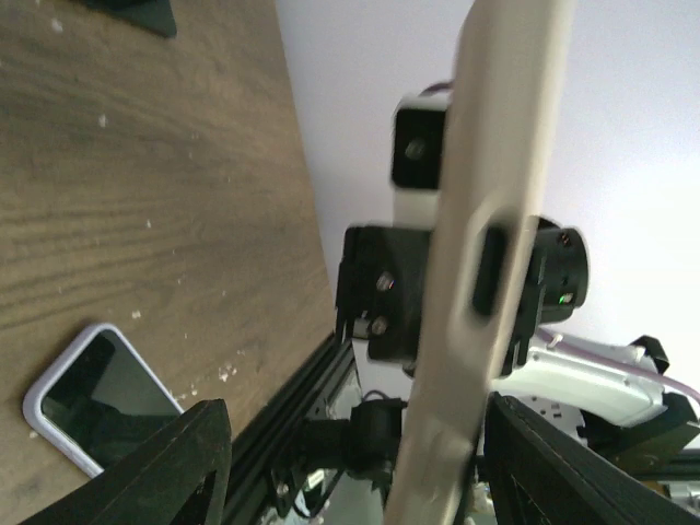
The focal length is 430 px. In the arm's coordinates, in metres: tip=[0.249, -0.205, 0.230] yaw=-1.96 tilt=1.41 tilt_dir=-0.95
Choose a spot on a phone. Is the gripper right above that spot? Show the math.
Phone: at (98, 401)
Going straight down, the gripper lands at: (357, 422)
Offset right in the image ≈ 0.124 m, after correcting for the viewing angle (in raw pixels, the point is left of the landing spot)
Offset up in the image ≈ 0.052 m
Image right, in the arm's axes = (cos(yaw), sin(yaw)) = (cos(-1.96), sin(-1.96)) = (-0.379, -0.925)
Image up, in the arm's axes = (-sin(yaw), cos(yaw)) = (0.925, -0.379)
Move = offset right × image right + offset up × image up = 0.124 × (-0.379, -0.925) + 0.052 × (0.925, -0.379) = (0.001, -0.134) m
New position = tip + move = (0.249, -0.205) + (0.001, -0.134) = (0.250, -0.339) m
Length of the move = √(0.001² + (-0.134)²) = 0.134 m
Lined up (within 0.02 m)? 0.134 ≥ 0.02, so no
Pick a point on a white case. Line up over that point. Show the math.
White case: at (35, 418)
Going straight down, the gripper lands at: (357, 422)
Offset right in the image ≈ 0.088 m, after correcting for the viewing angle (in raw pixels, the point is left of the landing spot)
Offset up in the image ≈ 0.034 m
Image right, in the arm's axes = (cos(yaw), sin(yaw)) = (cos(-1.96), sin(-1.96)) = (-0.379, -0.925)
Image up, in the arm's axes = (-sin(yaw), cos(yaw)) = (0.925, -0.379)
Move = offset right × image right + offset up × image up = 0.088 × (-0.379, -0.925) + 0.034 × (0.925, -0.379) = (-0.002, -0.094) m
New position = tip + move = (0.249, -0.205) + (-0.002, -0.094) = (0.247, -0.299) m
Length of the move = √((-0.002)² + (-0.094)²) = 0.094 m
Lined up before moving (within 0.02 m)? 0.094 ≥ 0.02, so no
